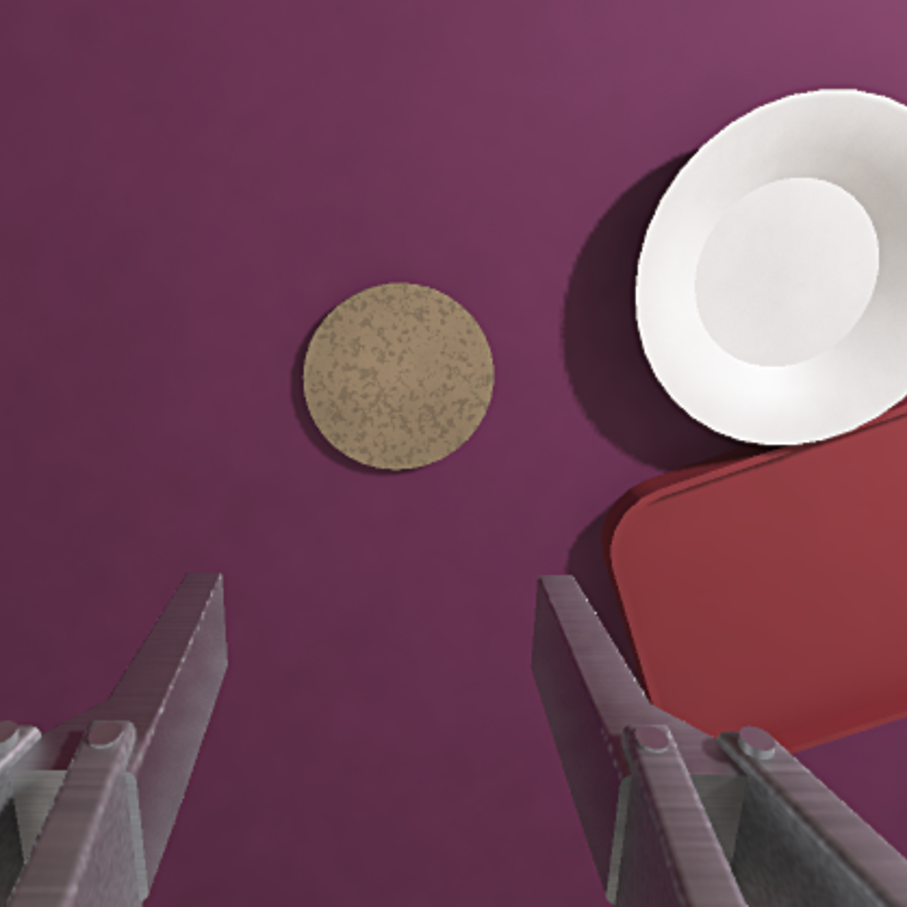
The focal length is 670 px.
1. Aligning with the coaster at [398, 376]. Lateral correction? Vertical correction?
Slide 0.008 m to the right and 0.010 m up.
2. Find the gripper displacement, left-right and up-down in the camera view, that aligns it with the plate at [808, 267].
0.198 m to the right and 0.060 m up, roughly.
3. How much lateral travel brings the tool tip in line with the tray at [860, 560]?
I'd say 0.251 m to the right.
4. What is the current distance between the fingertips and the spot at [890, 320]?
The spot at [890, 320] is 0.303 m away.
5. Guess how far the tray is from the lens.
Depth: 0.353 m.
